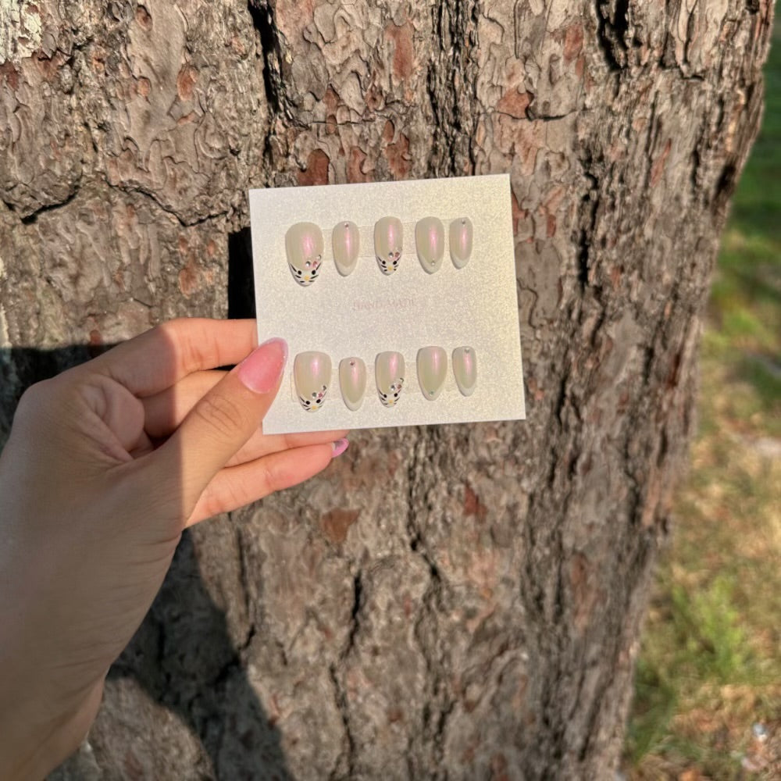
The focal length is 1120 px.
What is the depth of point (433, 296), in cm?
42.6
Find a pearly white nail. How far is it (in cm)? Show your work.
Position in the image: (304, 251)
Edge pixels: (303, 222), (305, 287)
Size in the image = √((305 − 303)² + (287 − 222)²) = 65 px
Real size ≈ 2.4 cm
Depth = focal length × real size / size in the image = 1120 × 2.4 / 65 = 41.4 cm
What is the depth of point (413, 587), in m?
0.480
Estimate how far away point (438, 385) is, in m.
0.429
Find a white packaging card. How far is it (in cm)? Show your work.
Position in the image: (392, 301)
Edge pixels: (254, 264), (518, 334)
Size in the image = √((518 − 254)² + (334 − 264)²) = 273 px
Real size ≈ 10.4 cm
Depth = focal length × real size / size in the image = 1120 × 10.4 / 273 = 42.7 cm
